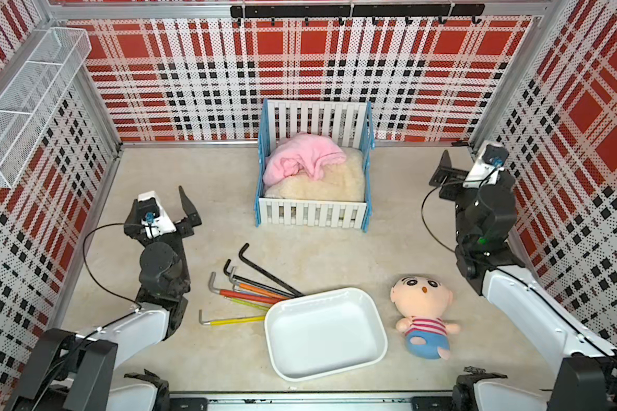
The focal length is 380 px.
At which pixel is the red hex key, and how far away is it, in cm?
(212, 276), 94.2 cm
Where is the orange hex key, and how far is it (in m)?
(230, 277), 0.932 m
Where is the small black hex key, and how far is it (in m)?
(228, 263), 0.967 m
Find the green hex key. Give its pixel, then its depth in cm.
(235, 300), 91.0 cm
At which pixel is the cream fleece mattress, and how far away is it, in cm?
(348, 178), 103.2 cm
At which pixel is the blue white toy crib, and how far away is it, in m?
(314, 155), 0.988 m
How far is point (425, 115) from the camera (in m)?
1.213
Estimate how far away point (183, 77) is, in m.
1.100
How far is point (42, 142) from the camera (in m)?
0.916
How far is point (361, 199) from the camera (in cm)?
101.9
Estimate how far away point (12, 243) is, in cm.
80.8
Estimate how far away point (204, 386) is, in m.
0.798
